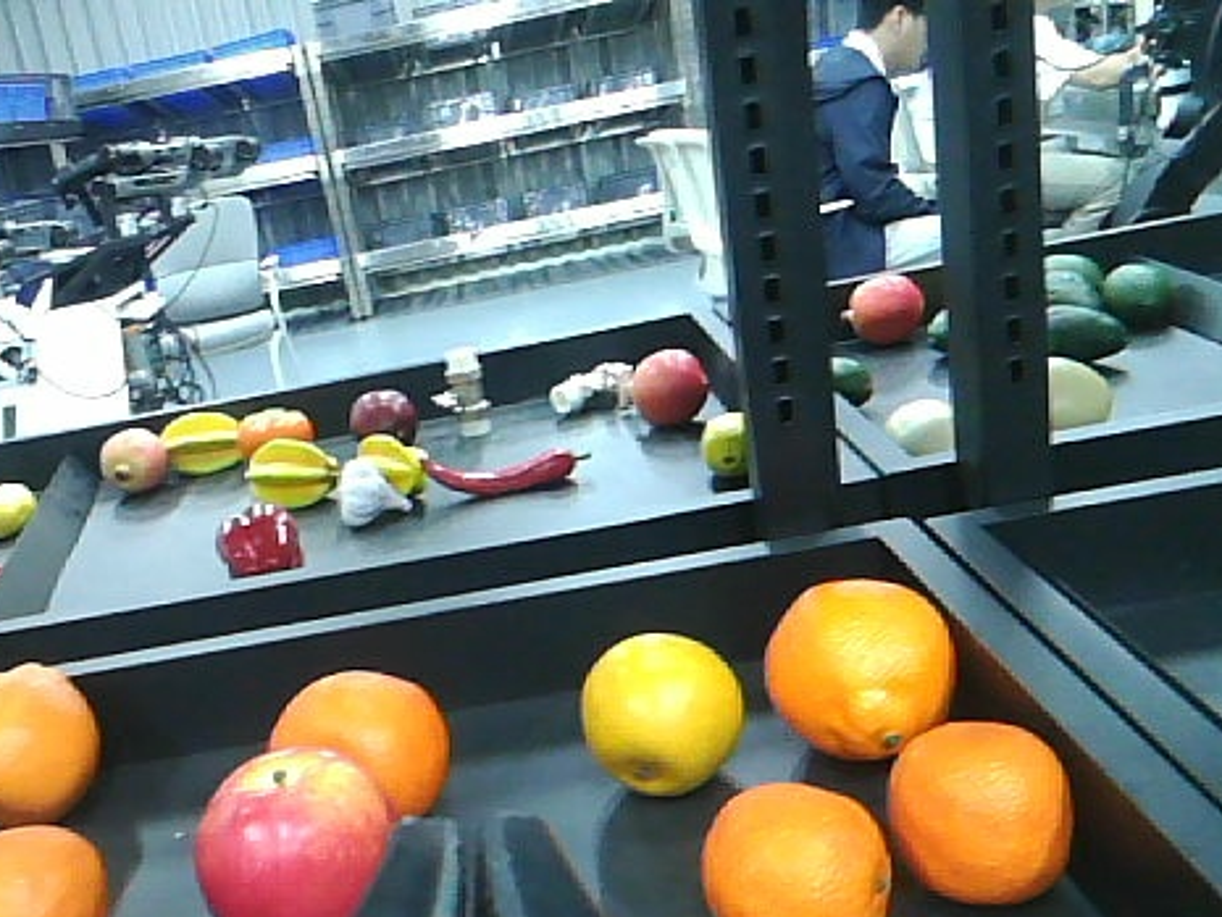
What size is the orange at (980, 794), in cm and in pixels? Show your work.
Real size ≈ 7.4 cm
Edge pixels: (980, 723), (980, 902)
Apparent size = 902 - 723 = 179 px
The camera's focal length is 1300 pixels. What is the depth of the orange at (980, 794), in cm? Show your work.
Depth = focal length · real size / apparent size = 1300 · 7.4 / 179 = 53.7 cm
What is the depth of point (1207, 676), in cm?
70.3
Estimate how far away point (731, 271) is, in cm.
76.9
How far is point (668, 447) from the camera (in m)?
1.285
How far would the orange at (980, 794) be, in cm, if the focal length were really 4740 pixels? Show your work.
Depth = focal length · real size / apparent size = 4740 · 7.4 / 179 = 196.0 cm
